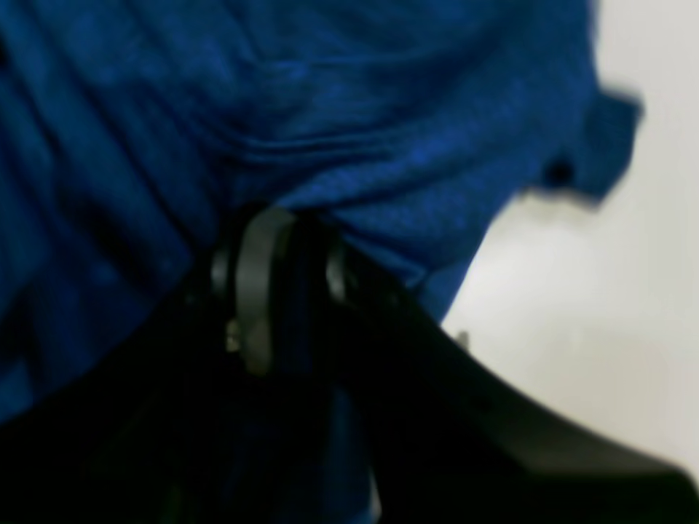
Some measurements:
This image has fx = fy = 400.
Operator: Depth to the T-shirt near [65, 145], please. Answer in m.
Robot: Close to 0.102 metres.
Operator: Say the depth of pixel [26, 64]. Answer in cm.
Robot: 9.8 centimetres from the camera.
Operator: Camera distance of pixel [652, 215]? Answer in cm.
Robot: About 14.7 centimetres from the camera.
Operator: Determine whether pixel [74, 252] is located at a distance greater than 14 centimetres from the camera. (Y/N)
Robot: N
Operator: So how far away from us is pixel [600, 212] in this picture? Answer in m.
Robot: Roughly 0.144 metres from the viewpoint.
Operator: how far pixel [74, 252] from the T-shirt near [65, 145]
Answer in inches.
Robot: Best guess: 1.2 inches.
